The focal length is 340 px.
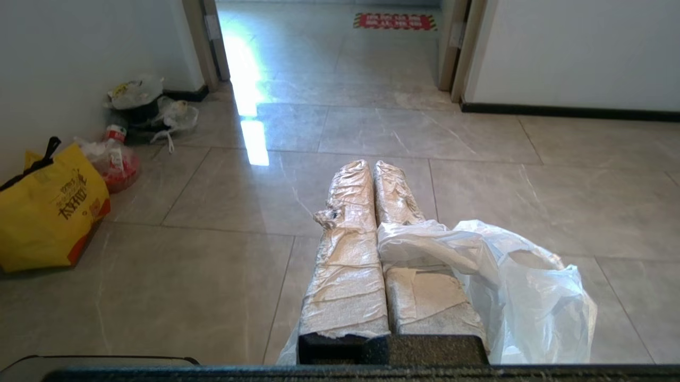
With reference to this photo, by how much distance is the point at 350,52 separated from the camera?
213.9cm

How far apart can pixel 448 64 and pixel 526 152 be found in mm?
584

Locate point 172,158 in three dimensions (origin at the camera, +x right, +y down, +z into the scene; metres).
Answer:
(-0.630, -0.131, 1.284)

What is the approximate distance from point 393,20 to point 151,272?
2527mm

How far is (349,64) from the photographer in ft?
6.500

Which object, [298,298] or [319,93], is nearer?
[298,298]

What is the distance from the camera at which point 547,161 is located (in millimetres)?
1268

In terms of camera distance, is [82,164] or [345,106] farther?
[345,106]

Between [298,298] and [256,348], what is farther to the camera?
[298,298]

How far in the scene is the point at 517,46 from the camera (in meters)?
1.339

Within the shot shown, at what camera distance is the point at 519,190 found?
45.15 inches

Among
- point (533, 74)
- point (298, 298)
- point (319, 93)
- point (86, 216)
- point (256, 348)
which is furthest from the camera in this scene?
point (319, 93)

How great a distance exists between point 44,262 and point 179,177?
0.449m

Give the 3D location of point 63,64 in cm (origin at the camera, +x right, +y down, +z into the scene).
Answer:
(-89.0, -41.5, 109.1)

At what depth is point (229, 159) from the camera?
1277mm

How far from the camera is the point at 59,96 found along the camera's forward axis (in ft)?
3.563

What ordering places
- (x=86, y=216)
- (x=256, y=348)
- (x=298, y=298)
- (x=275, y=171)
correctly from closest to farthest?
(x=256, y=348), (x=298, y=298), (x=86, y=216), (x=275, y=171)

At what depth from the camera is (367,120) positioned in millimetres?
1492

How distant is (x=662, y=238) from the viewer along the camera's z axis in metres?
0.991

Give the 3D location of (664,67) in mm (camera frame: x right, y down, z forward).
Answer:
(1282, -501, 1334)

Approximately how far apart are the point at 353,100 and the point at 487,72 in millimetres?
596

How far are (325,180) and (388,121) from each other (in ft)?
1.558

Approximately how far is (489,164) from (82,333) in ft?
4.289
